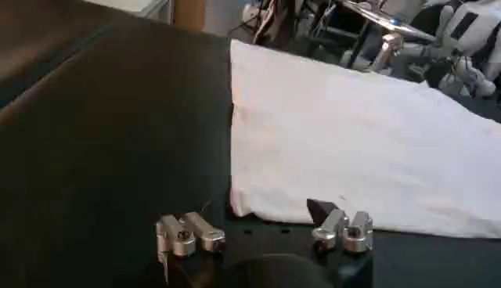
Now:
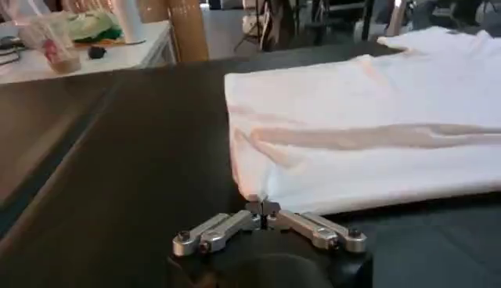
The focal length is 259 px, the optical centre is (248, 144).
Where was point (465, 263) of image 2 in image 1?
[372, 256]
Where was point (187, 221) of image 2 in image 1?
[160, 168]
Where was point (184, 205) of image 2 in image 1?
[159, 154]
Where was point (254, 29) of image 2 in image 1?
[252, 20]
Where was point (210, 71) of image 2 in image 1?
[209, 44]
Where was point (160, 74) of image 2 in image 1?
[158, 29]
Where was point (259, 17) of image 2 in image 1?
[261, 11]
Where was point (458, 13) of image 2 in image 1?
[428, 75]
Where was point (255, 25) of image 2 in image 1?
[255, 17]
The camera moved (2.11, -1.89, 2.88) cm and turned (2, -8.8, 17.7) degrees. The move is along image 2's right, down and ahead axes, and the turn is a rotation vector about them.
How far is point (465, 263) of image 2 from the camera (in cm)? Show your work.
Match in image 1: (372, 256)
Lens distortion: small
Without the rotation = (372, 256) rotated by (-2, 8.8, -17.7) degrees = (461, 224)
Shift in y = 224 − 263 = -39 px
Pixels from centre = 224 − 144 = 80 px
Depth = (focal length × move down − pixels from centre × move ahead) ÷ shift = (259 × (-1.89) − 80 × 2.88) ÷ (-39) = (-489.51 − 230.4) ÷ (-39) = -719.91 ÷ (-39) = 18.5 cm
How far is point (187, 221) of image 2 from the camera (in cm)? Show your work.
Match in image 1: (160, 168)
Lens distortion: small
Without the rotation = (160, 168) rotated by (-2, 8.8, -17.7) degrees = (214, 195)
Shift in x = 214 − 187 = 27 px
Pixels from centre = 214 − 248 = -34 px
Depth = (focal length × move right − pixels from centre × move ahead) ÷ shift = (259 × 2.11 − (-34) × 2.88) ÷ 27 = (546.49 − (-97.92)) ÷ 27 = 644.41 ÷ 27 = 23.9 cm
